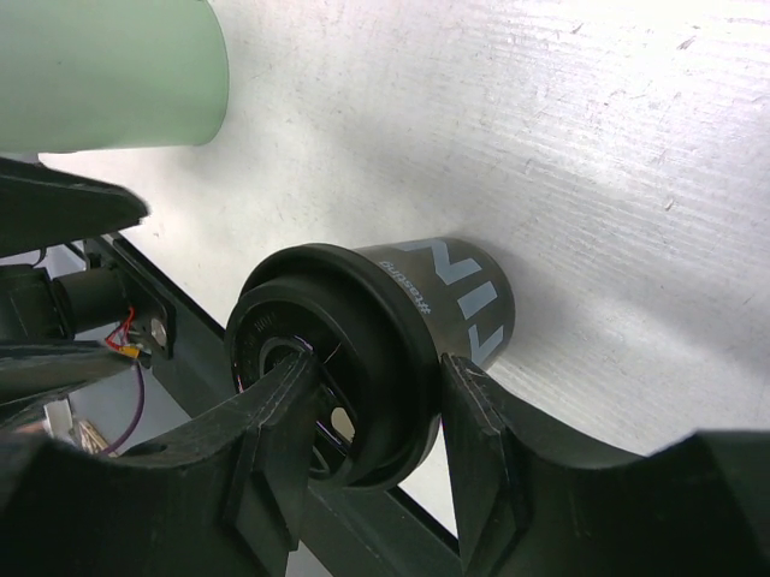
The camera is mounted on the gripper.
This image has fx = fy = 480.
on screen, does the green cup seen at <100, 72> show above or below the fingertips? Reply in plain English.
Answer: The green cup seen at <100, 72> appears above the fingertips in the image.
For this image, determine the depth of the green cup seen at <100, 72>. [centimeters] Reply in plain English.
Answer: It's about 25.6 cm away.
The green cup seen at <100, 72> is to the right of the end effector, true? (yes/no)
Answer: No.
